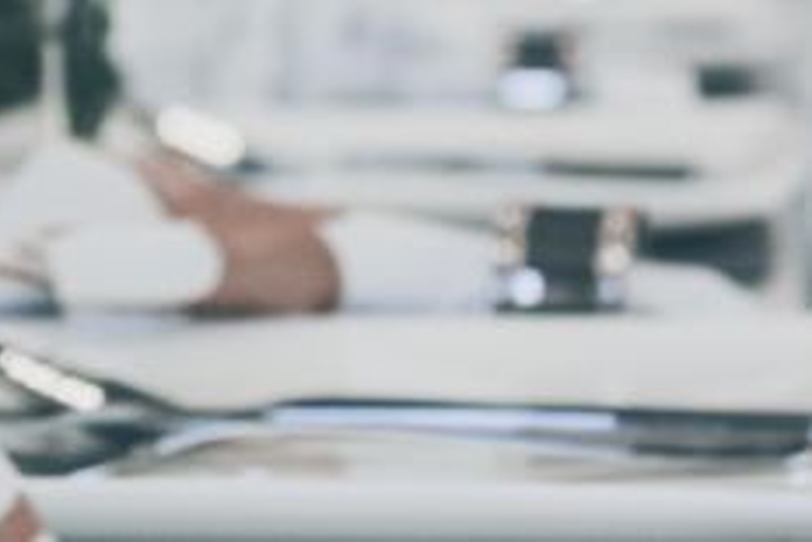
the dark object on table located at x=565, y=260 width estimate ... 0.04 metres
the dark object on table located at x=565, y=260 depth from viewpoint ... 1.44 metres
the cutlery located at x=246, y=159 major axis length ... 0.19 metres
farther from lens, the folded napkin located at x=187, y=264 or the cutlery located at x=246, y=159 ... the cutlery
